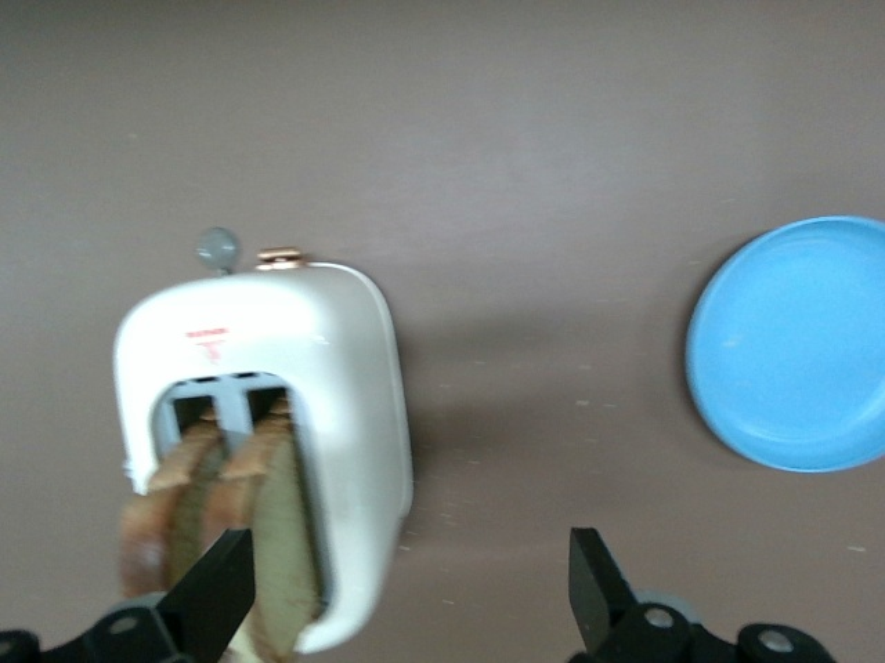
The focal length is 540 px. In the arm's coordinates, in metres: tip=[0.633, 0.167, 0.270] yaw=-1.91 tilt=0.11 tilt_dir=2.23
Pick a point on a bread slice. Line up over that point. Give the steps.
Bread slice: pixel (256, 493)
Going straight down, the gripper lands at: (453, 353)
Offset right in the picture ≈ -0.082 m
Offset up in the picture ≈ -0.021 m
Picture right, in the arm's axes = (cos(yaw), sin(yaw)) = (cos(-1.91), sin(-1.91)) = (-0.333, -0.943)
Picture up, in the arm's axes = (-sin(yaw), cos(yaw)) = (0.943, -0.333)
Move = offset right × picture right + offset up × picture up = -0.082 × (-0.333, -0.943) + (-0.021) × (0.943, -0.333) = (0.008, 0.084) m
Target = tip + move = (0.633, 0.167) + (0.008, 0.084) = (0.641, 0.251) m
Distance to move = √(0.008² + 0.084²) = 0.084 m
Lined up before moving (within 0.02 m)? 0.084 ≥ 0.02, so no
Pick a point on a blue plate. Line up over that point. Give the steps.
Blue plate: pixel (784, 352)
Going straight down, the gripper lands at: (453, 353)
Offset right in the picture ≈ 0.261 m
Offset up in the picture ≈ -0.001 m
Picture right, in the arm's axes = (cos(yaw), sin(yaw)) = (cos(-1.91), sin(-1.91)) = (-0.333, -0.943)
Picture up, in the arm's axes = (-sin(yaw), cos(yaw)) = (0.943, -0.333)
Move = offset right × picture right + offset up × picture up = 0.261 × (-0.333, -0.943) + (-0.001) × (0.943, -0.333) = (-0.088, -0.246) m
Target = tip + move = (0.633, 0.167) + (-0.088, -0.246) = (0.545, -0.079) m
Distance to move = √((-0.088)² + (-0.246)²) = 0.261 m
Lined up before moving (within 0.02 m)? 0.261 ≥ 0.02, so no
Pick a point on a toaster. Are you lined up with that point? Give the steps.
Toaster: pixel (296, 328)
Going straight down, the gripper lands at: (453, 353)
Offset right in the picture ≈ -0.072 m
Offset up in the picture ≈ 0.049 m
Picture right, in the arm's axes = (cos(yaw), sin(yaw)) = (cos(-1.91), sin(-1.91)) = (-0.333, -0.943)
Picture up, in the arm's axes = (-sin(yaw), cos(yaw)) = (0.943, -0.333)
Move = offset right × picture right + offset up × picture up = -0.072 × (-0.333, -0.943) + 0.049 × (0.943, -0.333) = (0.070, 0.052) m
Target = tip + move = (0.633, 0.167) + (0.070, 0.052) = (0.703, 0.219) m
Distance to move = √(0.070² + 0.052²) = 0.087 m
Lined up (within 0.02 m)? 0.087 ≥ 0.02, so no
